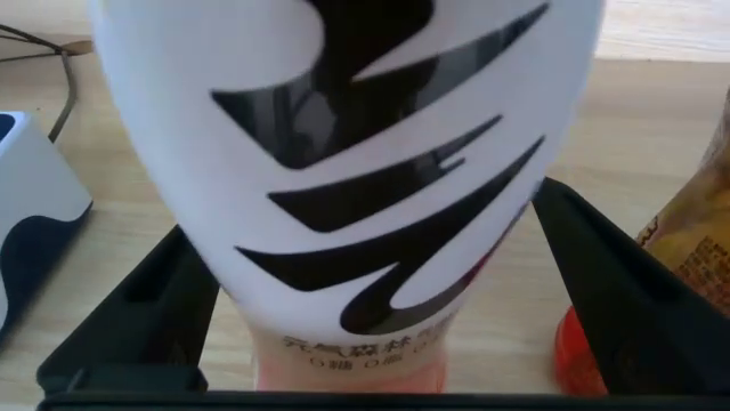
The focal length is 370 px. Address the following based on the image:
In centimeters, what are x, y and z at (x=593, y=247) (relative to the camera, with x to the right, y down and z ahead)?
(5.6, 1.0, 9.1)

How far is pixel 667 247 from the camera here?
111 millimetres

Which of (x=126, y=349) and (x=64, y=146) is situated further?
(x=64, y=146)

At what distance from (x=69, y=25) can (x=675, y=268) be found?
0.607 metres

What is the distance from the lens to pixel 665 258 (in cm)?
11.2

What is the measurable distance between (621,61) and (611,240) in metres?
0.425

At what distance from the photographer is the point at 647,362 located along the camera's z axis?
7.4 cm

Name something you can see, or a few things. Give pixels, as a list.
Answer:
- bottle (365,171)

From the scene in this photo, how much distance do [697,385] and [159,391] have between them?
0.089 metres

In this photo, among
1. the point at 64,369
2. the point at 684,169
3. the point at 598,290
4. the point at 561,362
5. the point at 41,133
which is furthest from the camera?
the point at 684,169

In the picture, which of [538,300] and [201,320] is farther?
[538,300]

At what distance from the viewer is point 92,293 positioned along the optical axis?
0.640 feet

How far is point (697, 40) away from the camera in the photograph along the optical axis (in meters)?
0.399

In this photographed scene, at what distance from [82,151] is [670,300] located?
35.7cm

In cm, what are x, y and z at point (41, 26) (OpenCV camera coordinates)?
(-39.0, -21.5, 44.9)

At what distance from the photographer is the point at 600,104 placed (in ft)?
1.136

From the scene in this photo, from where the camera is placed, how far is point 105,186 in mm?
258

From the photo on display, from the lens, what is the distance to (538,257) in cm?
21.9
